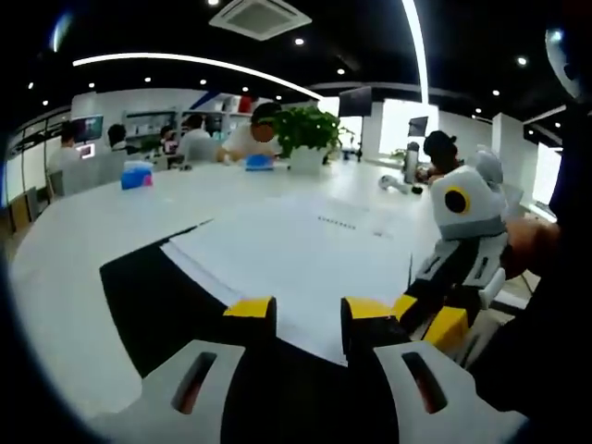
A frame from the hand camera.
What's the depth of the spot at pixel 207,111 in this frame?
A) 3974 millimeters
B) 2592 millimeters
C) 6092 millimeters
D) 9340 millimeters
A

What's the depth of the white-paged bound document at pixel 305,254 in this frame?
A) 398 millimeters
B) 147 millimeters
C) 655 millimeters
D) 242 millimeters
D

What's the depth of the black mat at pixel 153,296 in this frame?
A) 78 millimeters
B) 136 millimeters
B

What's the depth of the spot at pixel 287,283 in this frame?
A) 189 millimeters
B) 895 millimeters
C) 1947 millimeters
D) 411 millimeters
A

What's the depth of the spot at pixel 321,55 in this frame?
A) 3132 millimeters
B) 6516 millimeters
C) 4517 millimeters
A

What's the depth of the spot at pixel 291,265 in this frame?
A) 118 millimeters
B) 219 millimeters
B

